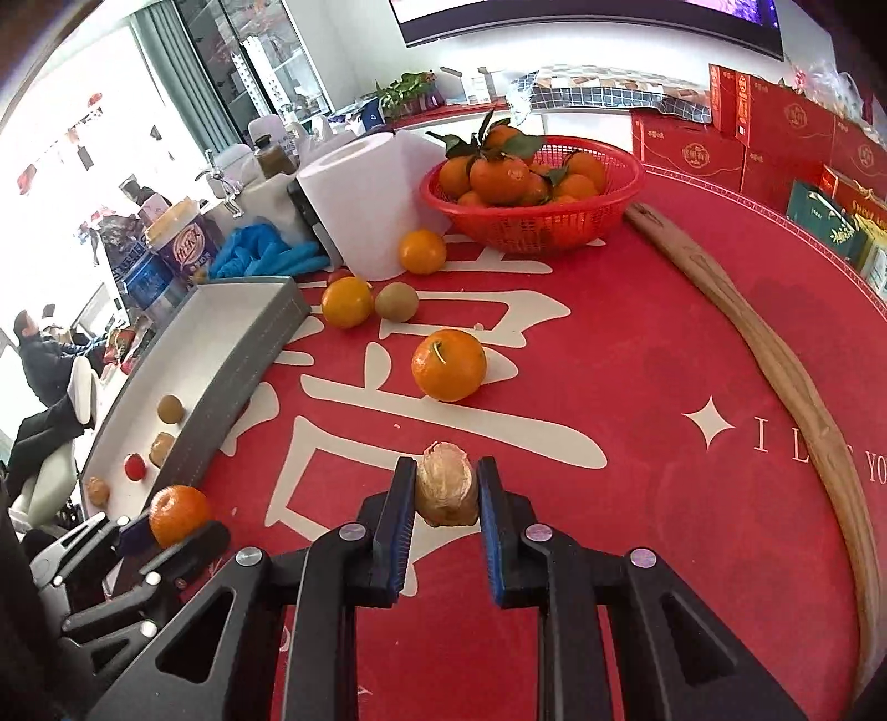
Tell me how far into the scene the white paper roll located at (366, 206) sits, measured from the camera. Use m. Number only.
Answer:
0.212
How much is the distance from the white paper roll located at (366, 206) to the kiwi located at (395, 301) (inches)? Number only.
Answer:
3.0
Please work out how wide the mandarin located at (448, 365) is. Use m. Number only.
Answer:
0.036
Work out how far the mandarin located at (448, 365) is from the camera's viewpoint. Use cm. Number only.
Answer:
15.5
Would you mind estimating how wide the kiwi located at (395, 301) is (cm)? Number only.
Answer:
2.7
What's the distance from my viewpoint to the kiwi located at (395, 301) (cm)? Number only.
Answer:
20.4
